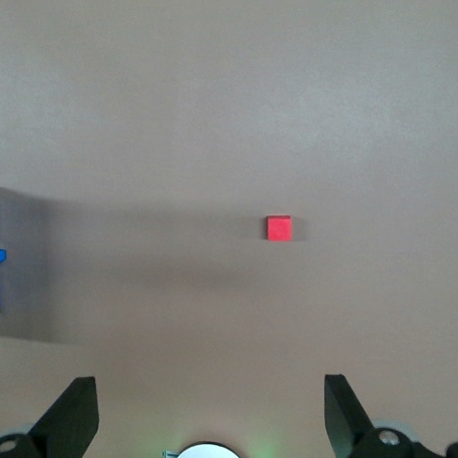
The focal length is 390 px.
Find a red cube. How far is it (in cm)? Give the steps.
Location: (279, 225)
Opposite edges: (279, 216), (279, 240)
Size in pixels = 240 - 216 = 24 px
Physical size ~ 3.9 cm
Depth = focal length * physical size / size in pixels = 390 * 3.9 / 24 = 63.4 cm
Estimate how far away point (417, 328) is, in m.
0.65
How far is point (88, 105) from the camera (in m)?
0.61
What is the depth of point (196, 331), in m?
0.69
